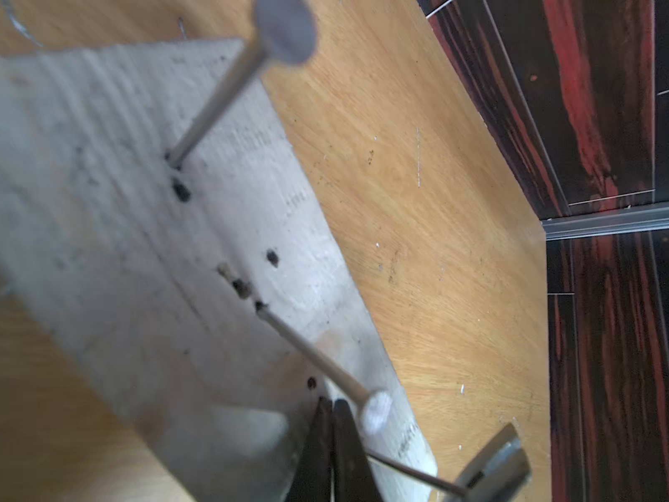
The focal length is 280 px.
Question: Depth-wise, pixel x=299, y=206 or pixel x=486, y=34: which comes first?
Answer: pixel x=299, y=206

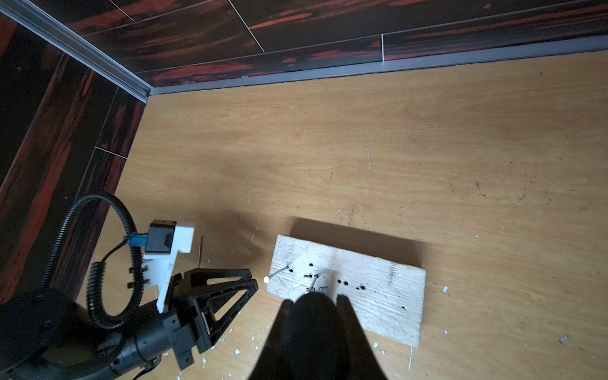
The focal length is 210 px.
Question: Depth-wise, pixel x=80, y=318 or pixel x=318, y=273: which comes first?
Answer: pixel x=80, y=318

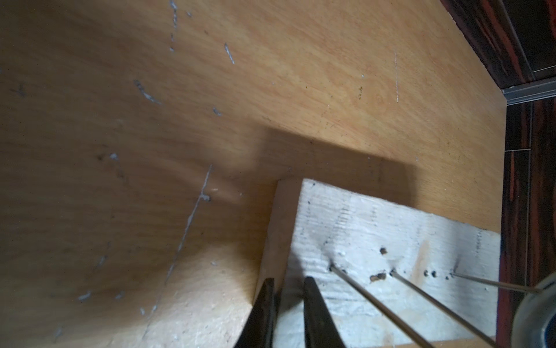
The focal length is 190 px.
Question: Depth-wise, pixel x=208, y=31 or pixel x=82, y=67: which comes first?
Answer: pixel x=82, y=67

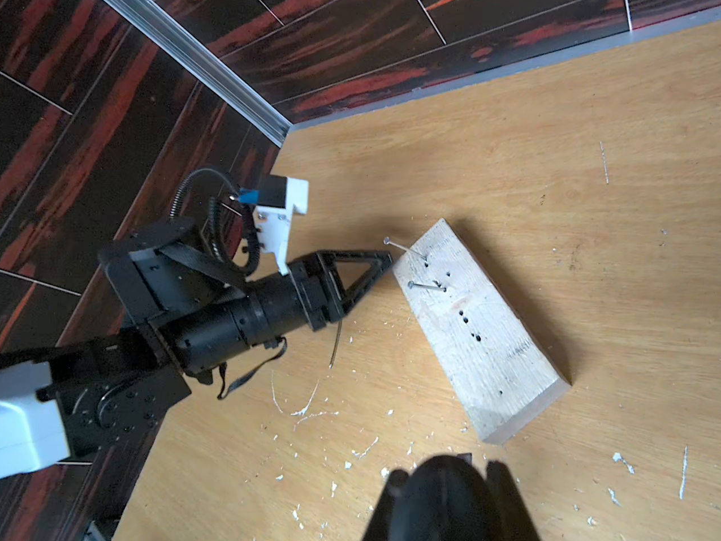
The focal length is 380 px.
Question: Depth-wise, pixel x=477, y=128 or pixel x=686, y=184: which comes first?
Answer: pixel x=686, y=184

